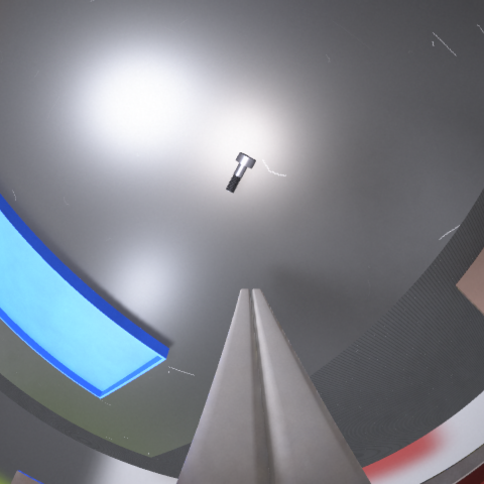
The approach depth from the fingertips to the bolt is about 0.032 meters.
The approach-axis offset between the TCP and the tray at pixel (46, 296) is 0.054 meters.
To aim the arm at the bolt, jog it 0.005 meters to the left and 0.068 meters up.
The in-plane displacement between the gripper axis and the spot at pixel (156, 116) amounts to 0.058 meters to the left and 0.105 meters up.
